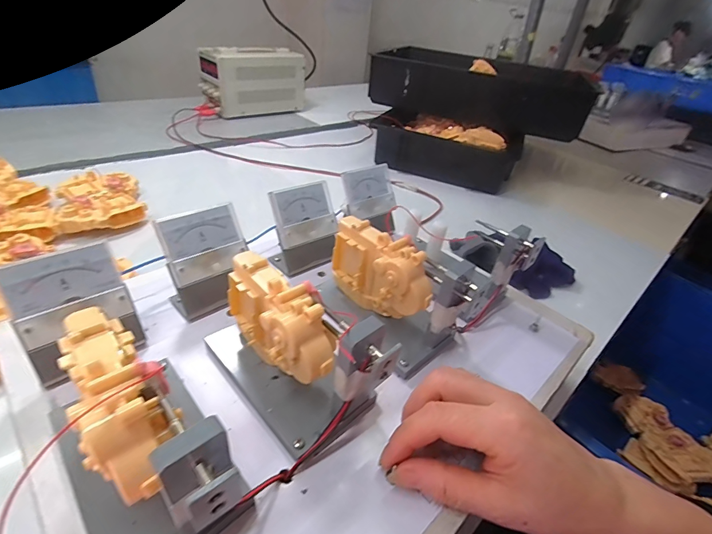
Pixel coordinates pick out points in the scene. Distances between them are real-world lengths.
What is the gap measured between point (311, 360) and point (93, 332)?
0.114 meters

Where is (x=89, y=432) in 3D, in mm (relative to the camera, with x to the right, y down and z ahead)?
(-108, 67, 150)

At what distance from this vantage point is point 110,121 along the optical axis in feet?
3.331

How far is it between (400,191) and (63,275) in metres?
0.596

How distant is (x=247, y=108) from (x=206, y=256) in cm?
85.1

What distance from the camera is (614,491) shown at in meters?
0.200

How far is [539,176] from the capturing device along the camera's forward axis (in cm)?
142.0

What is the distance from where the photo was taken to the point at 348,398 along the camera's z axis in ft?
0.735

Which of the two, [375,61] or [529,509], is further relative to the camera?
[375,61]

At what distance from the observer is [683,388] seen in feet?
2.569

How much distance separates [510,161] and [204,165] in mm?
620

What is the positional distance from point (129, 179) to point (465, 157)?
617 millimetres

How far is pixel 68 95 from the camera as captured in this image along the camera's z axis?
1.597 meters

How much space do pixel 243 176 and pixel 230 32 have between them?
1514mm

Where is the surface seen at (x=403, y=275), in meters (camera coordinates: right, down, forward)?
(0.035, 0.007, 0.273)

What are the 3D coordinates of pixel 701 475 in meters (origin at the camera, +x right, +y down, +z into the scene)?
(0.555, 0.334, 0.591)

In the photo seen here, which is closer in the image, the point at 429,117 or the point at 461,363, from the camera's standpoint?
the point at 461,363

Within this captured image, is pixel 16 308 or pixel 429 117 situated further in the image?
pixel 429 117

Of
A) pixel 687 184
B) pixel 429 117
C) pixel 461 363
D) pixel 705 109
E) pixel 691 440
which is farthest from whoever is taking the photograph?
pixel 705 109

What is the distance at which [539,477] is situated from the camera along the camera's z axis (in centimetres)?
19.5

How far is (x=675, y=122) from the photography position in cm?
149.1

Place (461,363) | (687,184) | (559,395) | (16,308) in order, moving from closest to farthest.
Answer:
(16,308) → (461,363) → (559,395) → (687,184)

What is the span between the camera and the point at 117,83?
1.905 meters
